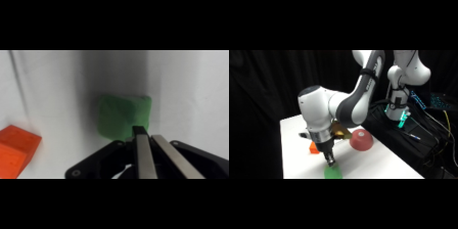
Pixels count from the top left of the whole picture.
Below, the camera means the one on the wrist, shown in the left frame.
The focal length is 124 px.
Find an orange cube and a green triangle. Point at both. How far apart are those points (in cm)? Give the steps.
Orange cube: at (15, 153), depth ≈ 17.7 cm
Green triangle: at (120, 114), depth ≈ 19.4 cm
Difference across the image ≈ 16.0 cm
Depth difference = 19.4 - 17.7 = 1.7 cm
Total distance = sqrt(difference across the image^2 + depth difference^2) = sqrt(16.0^2 + 1.7^2) = 16.1 cm
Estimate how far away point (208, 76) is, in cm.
24.2
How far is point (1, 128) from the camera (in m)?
0.211
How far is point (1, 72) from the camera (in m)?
0.191
